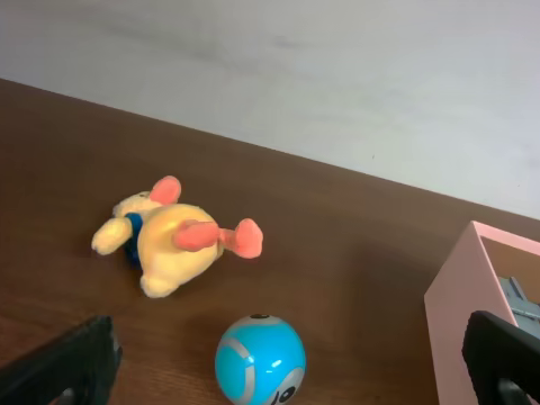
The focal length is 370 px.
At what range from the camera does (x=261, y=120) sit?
1.947 ft

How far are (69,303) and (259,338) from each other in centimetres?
15.7

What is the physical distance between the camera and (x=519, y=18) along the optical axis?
0.482 metres

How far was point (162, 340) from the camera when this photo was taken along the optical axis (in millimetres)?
273

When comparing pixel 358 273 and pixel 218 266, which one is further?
pixel 358 273

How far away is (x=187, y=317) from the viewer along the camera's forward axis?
0.968 ft

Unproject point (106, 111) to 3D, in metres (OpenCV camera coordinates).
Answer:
(-0.255, -0.142, 0.588)

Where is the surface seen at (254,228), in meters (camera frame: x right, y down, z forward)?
(-0.012, 0.021, 0.297)

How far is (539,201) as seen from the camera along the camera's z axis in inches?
24.17

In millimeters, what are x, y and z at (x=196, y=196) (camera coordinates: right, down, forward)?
(-87, -7, 445)

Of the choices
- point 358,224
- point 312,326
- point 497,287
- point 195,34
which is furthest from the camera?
point 195,34

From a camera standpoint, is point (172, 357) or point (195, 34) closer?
point (172, 357)

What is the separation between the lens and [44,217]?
14.13 inches

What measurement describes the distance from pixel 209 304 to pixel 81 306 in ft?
0.314

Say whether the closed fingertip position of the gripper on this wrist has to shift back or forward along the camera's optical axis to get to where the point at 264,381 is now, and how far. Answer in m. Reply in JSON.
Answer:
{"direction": "forward", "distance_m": 0.117}

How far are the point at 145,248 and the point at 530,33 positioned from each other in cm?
57.7

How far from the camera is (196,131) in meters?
0.605

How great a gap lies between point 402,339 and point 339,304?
64 millimetres

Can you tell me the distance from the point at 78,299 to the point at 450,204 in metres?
0.547

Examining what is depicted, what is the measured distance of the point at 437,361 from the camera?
0.300 m

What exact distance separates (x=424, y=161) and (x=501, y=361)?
1.879 ft

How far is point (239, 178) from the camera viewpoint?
506mm

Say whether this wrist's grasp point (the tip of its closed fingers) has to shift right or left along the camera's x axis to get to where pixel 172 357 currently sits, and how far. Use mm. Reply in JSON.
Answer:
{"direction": "left", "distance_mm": 75}

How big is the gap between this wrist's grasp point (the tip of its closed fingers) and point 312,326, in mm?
233

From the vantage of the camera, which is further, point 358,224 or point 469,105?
point 469,105

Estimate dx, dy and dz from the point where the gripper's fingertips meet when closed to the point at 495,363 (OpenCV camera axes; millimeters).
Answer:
(45, 3, -16)

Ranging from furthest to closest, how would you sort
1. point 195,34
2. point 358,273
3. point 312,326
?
point 195,34 > point 358,273 > point 312,326
